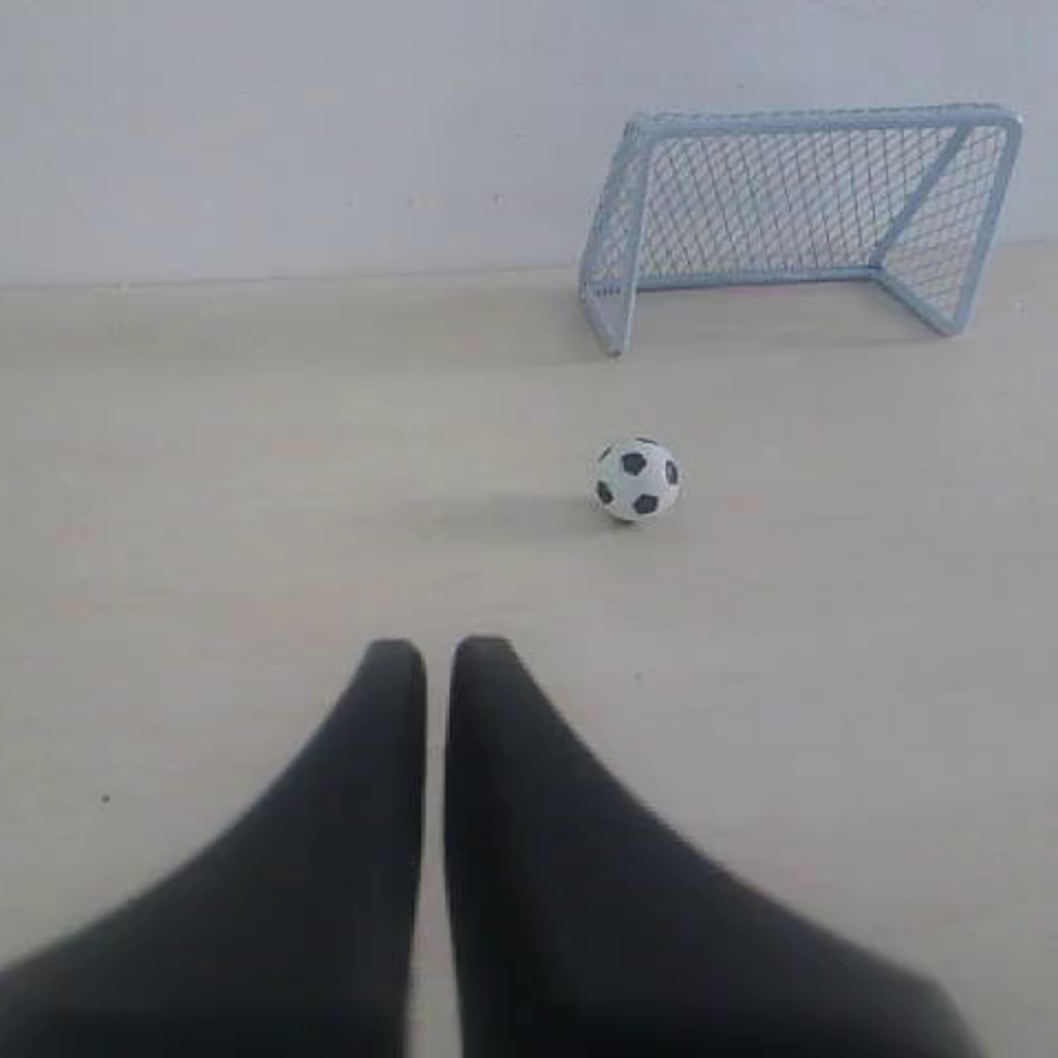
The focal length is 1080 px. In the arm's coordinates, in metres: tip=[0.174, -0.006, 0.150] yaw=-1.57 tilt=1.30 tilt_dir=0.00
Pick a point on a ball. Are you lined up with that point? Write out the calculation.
Ball: pixel (638, 477)
Spot straight below the gripper: below the image
Gap right in the image ≈ 0.079 m
Gap up in the image ≈ 0.279 m
Image right, in the arm's axes = (cos(yaw), sin(yaw)) = (cos(-1.57), sin(-1.57)) = (0.001, -1.000)
Image up, in the arm's axes = (-sin(yaw), cos(yaw)) = (1.000, 0.001)
Move = gap right * image right + gap up * image up = 0.079 * (0.001, -1.000) + 0.279 * (1.000, 0.001) = (0.279, -0.079) m
Goal = tip + move = (0.174, -0.006) + (0.279, -0.079) = (0.453, -0.085) m
Distance to move = sqrt(0.279^2 + (-0.079)^2) = 0.290 m
Lined up (within 0.02 m)? 0.290 >= 0.02, so no
